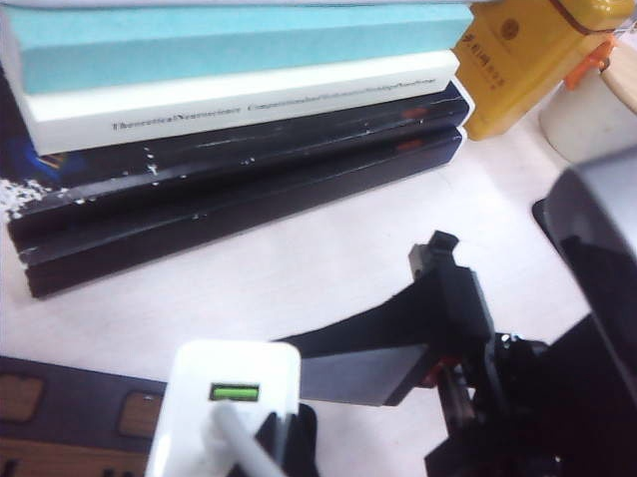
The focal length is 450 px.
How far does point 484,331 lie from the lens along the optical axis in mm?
145

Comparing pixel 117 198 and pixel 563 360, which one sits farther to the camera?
pixel 117 198

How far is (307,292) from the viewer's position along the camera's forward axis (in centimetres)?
25.4

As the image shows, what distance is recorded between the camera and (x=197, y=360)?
11.7cm

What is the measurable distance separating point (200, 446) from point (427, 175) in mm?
278

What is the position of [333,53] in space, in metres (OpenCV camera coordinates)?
(0.008, -0.096, 0.236)

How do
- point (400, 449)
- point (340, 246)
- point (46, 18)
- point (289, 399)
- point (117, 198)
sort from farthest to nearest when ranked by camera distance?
point (340, 246) > point (400, 449) > point (117, 198) > point (46, 18) > point (289, 399)

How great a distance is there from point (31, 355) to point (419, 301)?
16.3 cm

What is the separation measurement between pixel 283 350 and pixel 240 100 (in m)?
0.14

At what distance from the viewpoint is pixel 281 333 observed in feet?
0.78

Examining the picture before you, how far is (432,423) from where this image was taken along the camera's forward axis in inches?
9.65

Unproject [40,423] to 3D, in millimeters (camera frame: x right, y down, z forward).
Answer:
(-94, 63, 156)

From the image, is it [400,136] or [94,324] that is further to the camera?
[400,136]

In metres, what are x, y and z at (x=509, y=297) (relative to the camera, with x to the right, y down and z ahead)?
(0.133, 0.041, 0.314)

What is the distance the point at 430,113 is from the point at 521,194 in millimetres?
134

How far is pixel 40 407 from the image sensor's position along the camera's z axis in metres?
0.16

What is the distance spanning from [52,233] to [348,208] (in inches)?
6.63

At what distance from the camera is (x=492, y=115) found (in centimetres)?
35.9

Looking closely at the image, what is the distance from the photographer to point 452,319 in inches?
5.53

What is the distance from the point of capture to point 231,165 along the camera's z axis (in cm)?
22.2

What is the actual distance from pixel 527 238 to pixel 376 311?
0.814 feet

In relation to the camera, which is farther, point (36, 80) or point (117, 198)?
point (117, 198)

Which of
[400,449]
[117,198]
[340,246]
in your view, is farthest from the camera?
[340,246]
